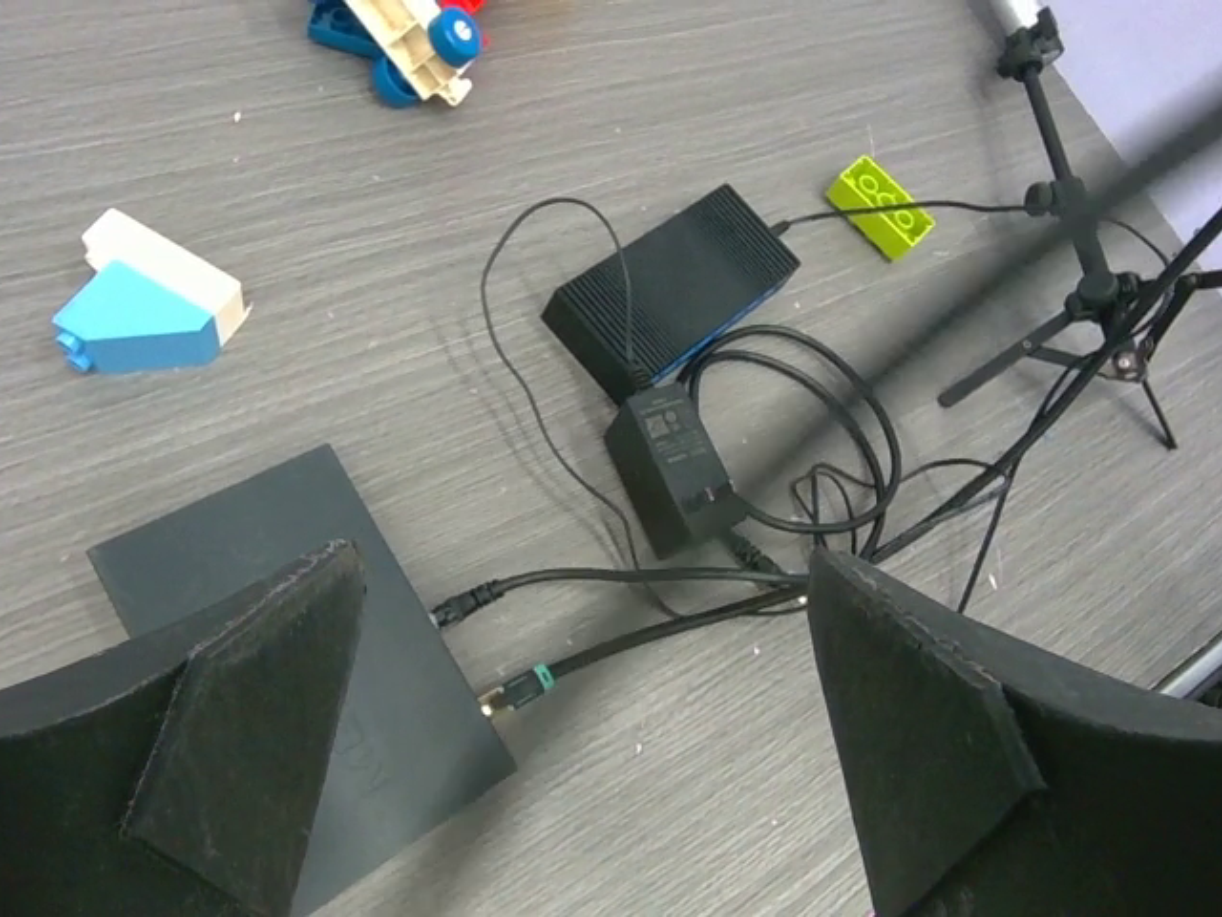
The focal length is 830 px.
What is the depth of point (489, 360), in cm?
41.7
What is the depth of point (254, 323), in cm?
38.7
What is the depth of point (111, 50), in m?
0.418
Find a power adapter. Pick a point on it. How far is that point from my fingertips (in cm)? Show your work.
Where the fingertips would meet: pixel (583, 563), depth ≈ 14.9 cm
Power adapter: pixel (661, 449), depth ≈ 37.6 cm
Forward = object depth − fingertip depth = 37.6 − 14.9 = 22.7 cm
Right of the fingertips ≈ 3.2 cm
Down from the fingertips ≈ -2.4 cm
Distance = √(forward² + right² + down²) = √(22.7² + 3.2² + (-2.4)²) = 23.0 cm
